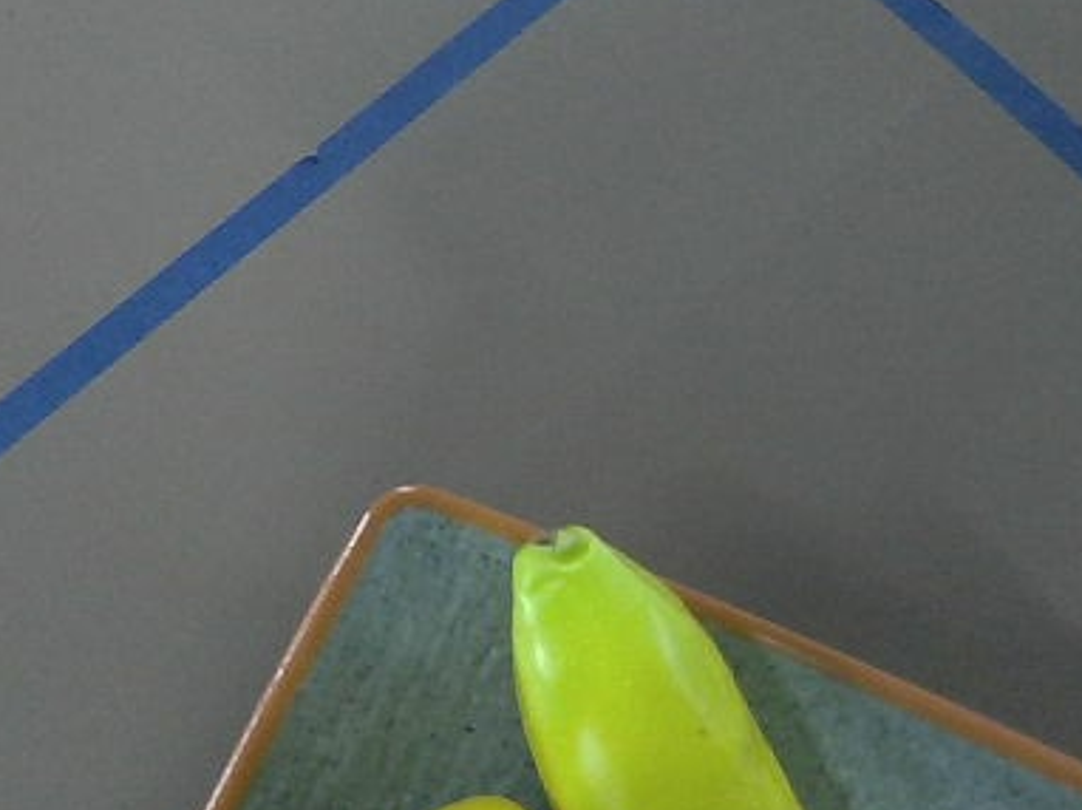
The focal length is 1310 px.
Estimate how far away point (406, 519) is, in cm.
21.9
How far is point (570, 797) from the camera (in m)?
0.19
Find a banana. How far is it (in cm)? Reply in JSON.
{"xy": [667, 785], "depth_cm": 19.1}
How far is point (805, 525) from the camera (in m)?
0.28
